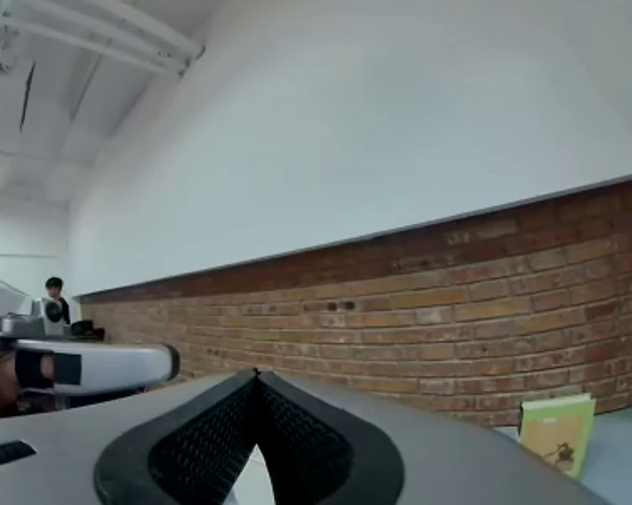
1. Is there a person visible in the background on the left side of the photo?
Yes, there is.
2. Tell me the distance from the viewpoint to point (373, 94). Give it in cm. Just the number.
76
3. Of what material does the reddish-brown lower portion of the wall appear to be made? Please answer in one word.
Brick
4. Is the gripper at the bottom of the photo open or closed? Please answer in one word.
Closed
5. Work out which of point (275, 288) and the brick wall seen at (442, 301) is closer to the camera.
brick wall seen at (442, 301)
6. Depth to point (124, 74), please. Give it in cm. Just the number.
139
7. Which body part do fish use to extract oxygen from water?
Fish use their gills to extract oxygen from water.
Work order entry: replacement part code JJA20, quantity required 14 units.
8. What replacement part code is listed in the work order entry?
The replacement part code listed is JJA20.
